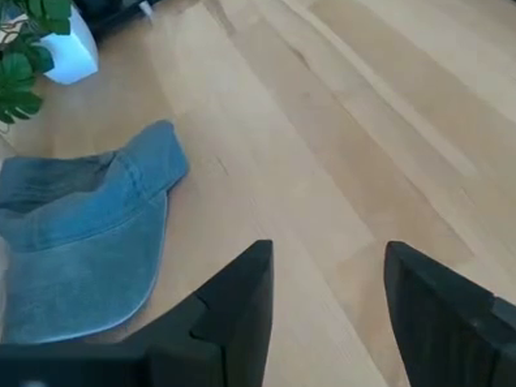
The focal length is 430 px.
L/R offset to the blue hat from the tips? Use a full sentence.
The left-right offset of the blue hat with respect to the end effector is 17.3 centimeters to the left.
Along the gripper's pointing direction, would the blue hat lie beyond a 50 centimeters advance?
No.
